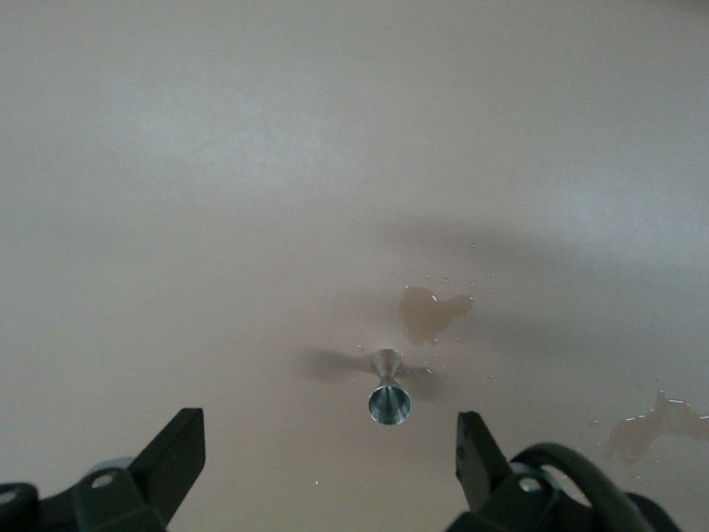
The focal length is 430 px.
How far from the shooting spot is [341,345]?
58.2 centimetres

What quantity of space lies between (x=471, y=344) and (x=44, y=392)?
609 millimetres

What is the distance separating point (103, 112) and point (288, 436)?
494mm

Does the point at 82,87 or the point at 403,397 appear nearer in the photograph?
the point at 403,397

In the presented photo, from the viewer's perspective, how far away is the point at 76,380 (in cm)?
60.7

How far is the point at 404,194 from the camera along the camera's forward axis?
54.2 centimetres

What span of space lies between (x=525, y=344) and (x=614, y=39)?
1.263 feet

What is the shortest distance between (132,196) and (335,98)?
0.956 feet

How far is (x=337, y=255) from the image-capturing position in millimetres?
560

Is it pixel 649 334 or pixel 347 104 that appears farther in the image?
pixel 649 334

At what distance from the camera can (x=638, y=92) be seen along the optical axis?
51.0 cm

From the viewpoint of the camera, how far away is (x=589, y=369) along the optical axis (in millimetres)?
576

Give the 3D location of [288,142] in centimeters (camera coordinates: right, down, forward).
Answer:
(-8.7, -16.0, 53.6)

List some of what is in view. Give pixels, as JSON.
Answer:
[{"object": "stemmed glass", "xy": [388, 392]}]

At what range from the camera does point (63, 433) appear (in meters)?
0.623

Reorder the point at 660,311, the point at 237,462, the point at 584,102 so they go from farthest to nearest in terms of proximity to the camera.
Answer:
the point at 237,462, the point at 660,311, the point at 584,102

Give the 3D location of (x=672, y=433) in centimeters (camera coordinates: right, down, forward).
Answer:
(43.5, 22.6, 58.8)

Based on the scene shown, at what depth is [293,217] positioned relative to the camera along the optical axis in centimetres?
55.3
